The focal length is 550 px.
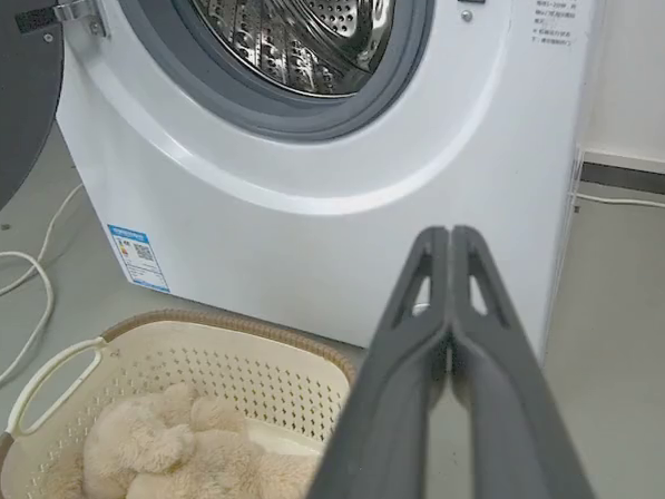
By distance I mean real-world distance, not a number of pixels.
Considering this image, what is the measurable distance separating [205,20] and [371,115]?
0.25m

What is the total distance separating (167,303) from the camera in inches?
34.58

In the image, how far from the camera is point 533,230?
1.596 feet

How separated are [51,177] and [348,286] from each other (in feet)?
2.83

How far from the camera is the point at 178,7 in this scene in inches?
24.13

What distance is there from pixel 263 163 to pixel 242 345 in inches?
7.84

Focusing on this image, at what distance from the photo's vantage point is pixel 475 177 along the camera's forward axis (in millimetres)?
480

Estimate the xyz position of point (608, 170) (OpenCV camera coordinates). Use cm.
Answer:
(51.6, -14.7, 95.6)

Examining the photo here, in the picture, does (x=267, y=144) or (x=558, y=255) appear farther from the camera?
(x=267, y=144)

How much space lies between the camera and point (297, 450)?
65.4 centimetres

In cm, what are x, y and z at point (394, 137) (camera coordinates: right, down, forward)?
(5.9, -10.8, 51.9)

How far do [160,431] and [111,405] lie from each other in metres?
0.09

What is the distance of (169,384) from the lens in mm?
684

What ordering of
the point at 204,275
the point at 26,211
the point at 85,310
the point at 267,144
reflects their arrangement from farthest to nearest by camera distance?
1. the point at 26,211
2. the point at 85,310
3. the point at 204,275
4. the point at 267,144

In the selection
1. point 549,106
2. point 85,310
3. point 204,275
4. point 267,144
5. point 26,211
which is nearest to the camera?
point 549,106

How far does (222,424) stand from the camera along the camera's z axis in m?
0.62

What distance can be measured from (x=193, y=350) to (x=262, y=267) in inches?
4.83

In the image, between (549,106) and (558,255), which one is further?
(558,255)

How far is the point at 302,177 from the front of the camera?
60.4 cm

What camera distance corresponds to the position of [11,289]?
965 mm

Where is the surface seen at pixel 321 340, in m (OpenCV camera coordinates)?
(-0.013, 0.122, 0.770)

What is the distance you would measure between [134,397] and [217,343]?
9.6 cm

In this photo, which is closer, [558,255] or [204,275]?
[558,255]
